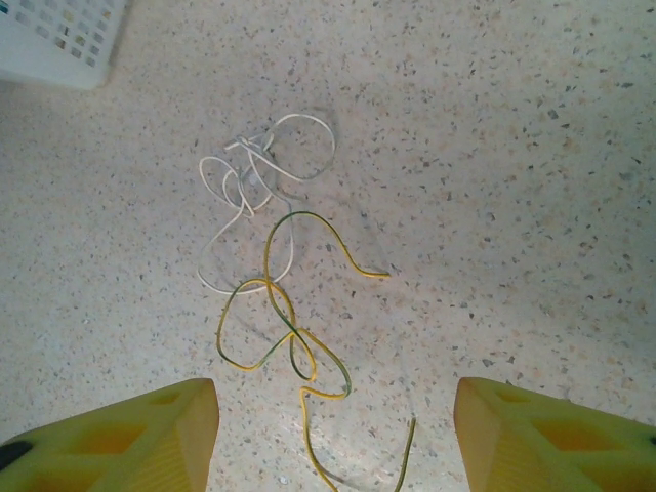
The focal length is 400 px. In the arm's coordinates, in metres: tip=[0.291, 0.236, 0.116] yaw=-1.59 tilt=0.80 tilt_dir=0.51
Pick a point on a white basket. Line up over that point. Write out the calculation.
White basket: at (55, 41)
Going straight down, the gripper lands at: (440, 367)
Gap right in the picture ≈ -0.255 m
Gap up in the picture ≈ 0.230 m
Picture right, in the arm's axes = (cos(yaw), sin(yaw)) = (cos(-1.59), sin(-1.59)) = (-0.019, -1.000)
Picture up, in the arm's axes = (-sin(yaw), cos(yaw)) = (1.000, -0.019)
Move = gap right × picture right + gap up × picture up = -0.255 × (-0.019, -1.000) + 0.230 × (1.000, -0.019) = (0.235, 0.251) m
Goal = tip + move = (0.291, 0.236) + (0.235, 0.251) = (0.526, 0.487) m
Distance to move = √(0.235² + 0.251²) = 0.344 m
Lined up before moving (within 0.02 m)? 0.344 ≥ 0.02, so no
